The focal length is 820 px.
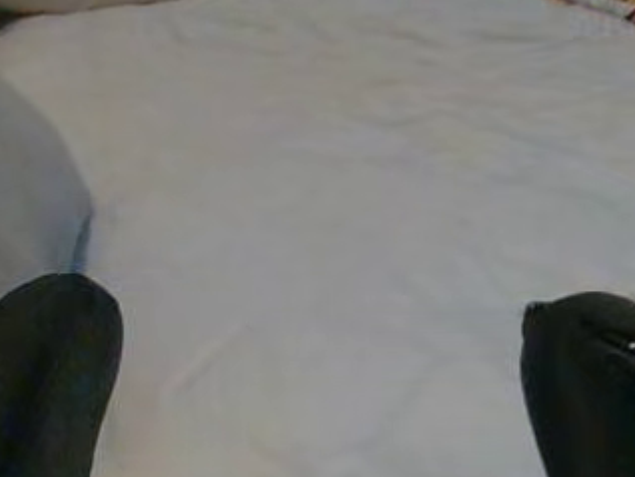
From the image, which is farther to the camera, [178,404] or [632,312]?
[178,404]

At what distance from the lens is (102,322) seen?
0.097 metres

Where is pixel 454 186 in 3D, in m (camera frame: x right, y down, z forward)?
(0.105, -0.039, 0.644)

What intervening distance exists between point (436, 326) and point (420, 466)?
109mm

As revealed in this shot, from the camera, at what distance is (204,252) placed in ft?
1.897

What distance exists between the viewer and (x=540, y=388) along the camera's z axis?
10.0 centimetres

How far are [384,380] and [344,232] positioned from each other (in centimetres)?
16.4

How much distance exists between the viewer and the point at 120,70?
3.078 feet

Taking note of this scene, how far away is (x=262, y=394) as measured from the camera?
446 mm

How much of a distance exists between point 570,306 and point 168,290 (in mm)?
463

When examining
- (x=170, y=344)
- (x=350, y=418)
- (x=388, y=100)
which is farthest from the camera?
(x=388, y=100)

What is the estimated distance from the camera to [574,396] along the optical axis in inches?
3.51

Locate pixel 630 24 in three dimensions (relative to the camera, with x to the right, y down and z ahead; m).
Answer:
(0.347, -0.237, 0.937)

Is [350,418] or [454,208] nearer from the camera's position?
[350,418]

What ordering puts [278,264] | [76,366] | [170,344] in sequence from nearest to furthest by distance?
[76,366] < [170,344] < [278,264]

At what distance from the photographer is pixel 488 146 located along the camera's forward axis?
70.2 centimetres

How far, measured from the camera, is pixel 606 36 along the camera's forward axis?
91.6 centimetres

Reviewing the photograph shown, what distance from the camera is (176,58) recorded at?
0.961 metres

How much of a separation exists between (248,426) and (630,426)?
36.4 cm

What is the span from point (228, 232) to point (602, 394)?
529 millimetres

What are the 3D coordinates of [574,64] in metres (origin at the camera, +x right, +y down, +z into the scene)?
(0.260, -0.176, 0.854)

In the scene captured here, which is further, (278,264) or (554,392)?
(278,264)

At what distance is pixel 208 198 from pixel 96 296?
0.561 meters
